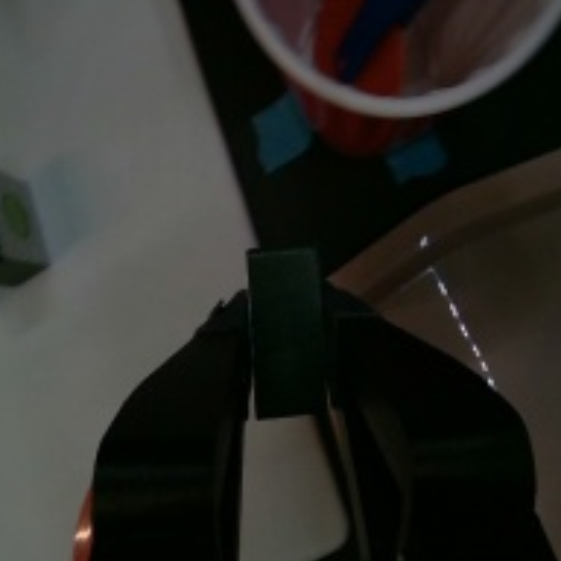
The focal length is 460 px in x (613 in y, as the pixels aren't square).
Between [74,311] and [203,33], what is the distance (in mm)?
122

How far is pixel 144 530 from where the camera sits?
7.0cm

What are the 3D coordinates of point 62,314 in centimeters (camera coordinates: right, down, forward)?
(-10.9, 1.3, 22.3)

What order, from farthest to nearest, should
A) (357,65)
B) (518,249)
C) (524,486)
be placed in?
(518,249), (357,65), (524,486)

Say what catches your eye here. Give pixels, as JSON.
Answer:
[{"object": "dark green sushi block", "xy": [287, 299]}]

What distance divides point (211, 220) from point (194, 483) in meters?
0.156

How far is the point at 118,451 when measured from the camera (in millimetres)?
72

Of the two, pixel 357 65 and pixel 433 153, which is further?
pixel 433 153

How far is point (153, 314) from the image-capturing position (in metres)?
0.219

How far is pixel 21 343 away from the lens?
0.737 ft

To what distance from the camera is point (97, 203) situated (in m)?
0.225

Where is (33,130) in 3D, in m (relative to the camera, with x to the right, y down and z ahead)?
(-0.129, -0.059, 0.230)

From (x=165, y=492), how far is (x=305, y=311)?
0.187 ft

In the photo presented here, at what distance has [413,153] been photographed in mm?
212

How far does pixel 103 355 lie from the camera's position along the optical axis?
0.722ft

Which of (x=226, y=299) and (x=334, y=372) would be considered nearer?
(x=334, y=372)

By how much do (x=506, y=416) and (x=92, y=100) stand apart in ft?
0.721

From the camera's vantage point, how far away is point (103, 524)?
0.070 meters
